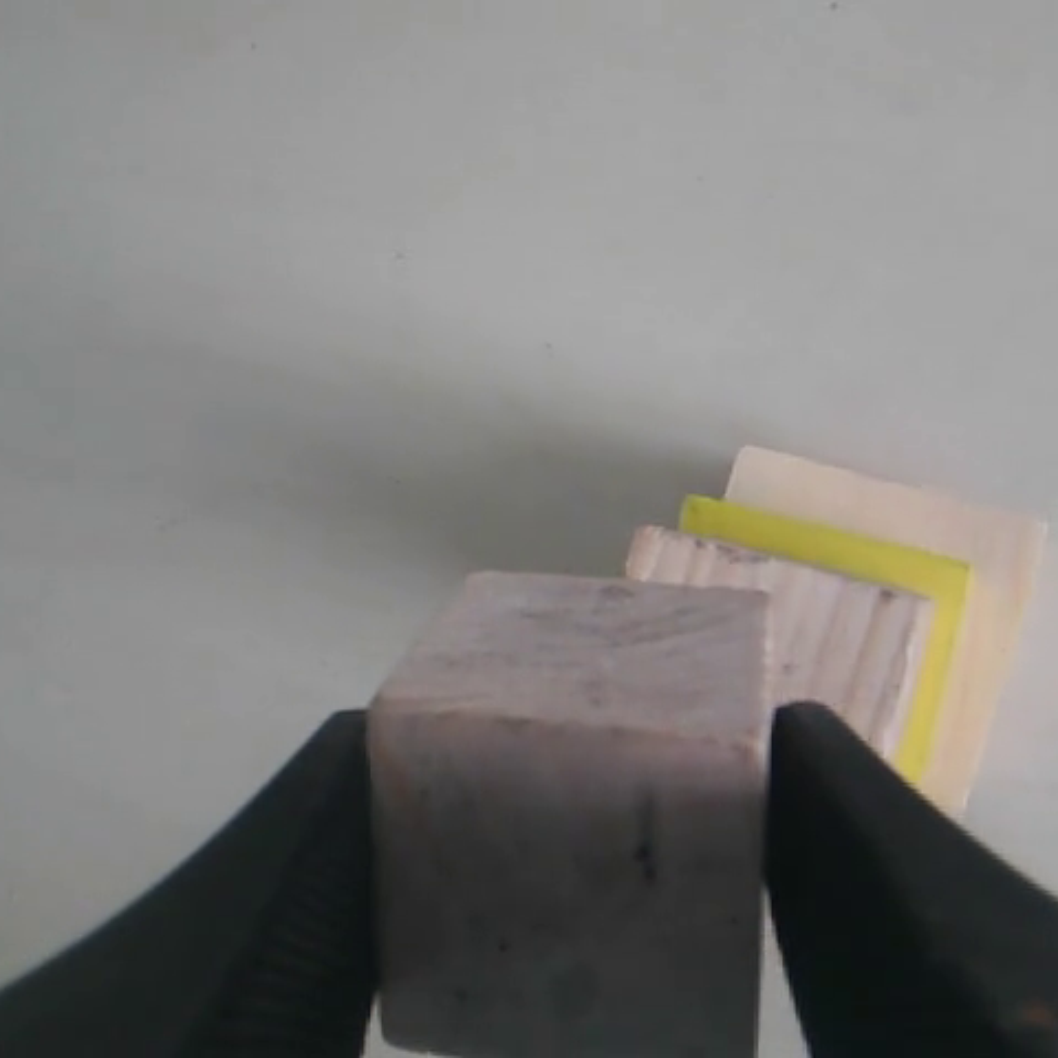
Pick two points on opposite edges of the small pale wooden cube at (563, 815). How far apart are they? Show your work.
Actual size ≈ 3.6 cm
Endpoints: (375, 815), (761, 815)
Apparent size = 761 − 375 = 386 px
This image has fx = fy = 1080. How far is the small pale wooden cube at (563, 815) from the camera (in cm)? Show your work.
Depth = focal length × actual size / apparent size = 1080 × 3.6 / 386 = 10.1 cm
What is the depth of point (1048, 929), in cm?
7.5
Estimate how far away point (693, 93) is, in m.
0.391
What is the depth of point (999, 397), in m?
0.347
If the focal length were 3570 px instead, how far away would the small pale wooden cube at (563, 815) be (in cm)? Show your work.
Depth = focal length × actual size / apparent size = 3570 × 3.6 / 386 = 33.3 cm
